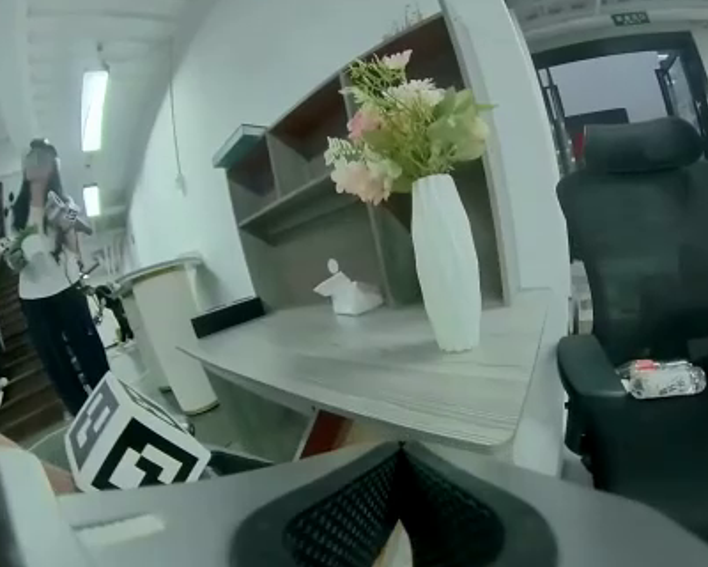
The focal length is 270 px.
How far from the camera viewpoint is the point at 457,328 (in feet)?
0.978

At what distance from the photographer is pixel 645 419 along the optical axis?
0.290 m

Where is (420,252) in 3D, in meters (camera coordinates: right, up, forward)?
(0.077, 0.038, 0.309)

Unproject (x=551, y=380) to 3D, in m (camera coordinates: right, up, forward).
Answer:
(0.440, -0.214, 0.474)

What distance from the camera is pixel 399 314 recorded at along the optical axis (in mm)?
536

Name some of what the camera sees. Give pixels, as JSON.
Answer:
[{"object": "black office chair", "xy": [692, 365]}]

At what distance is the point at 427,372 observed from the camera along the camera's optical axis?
0.884 feet

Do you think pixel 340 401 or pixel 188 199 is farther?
pixel 188 199

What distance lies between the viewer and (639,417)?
30.1cm

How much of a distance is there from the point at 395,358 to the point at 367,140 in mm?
254

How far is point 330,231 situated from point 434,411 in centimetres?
70.3

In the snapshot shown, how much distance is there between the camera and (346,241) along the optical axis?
800mm

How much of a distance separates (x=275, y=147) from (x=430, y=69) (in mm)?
469

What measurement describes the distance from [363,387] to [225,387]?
773 millimetres

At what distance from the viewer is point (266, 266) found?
1.038 meters

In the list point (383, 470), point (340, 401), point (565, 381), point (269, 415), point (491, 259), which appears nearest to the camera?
point (383, 470)

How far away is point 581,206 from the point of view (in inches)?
20.93

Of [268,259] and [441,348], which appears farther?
[268,259]
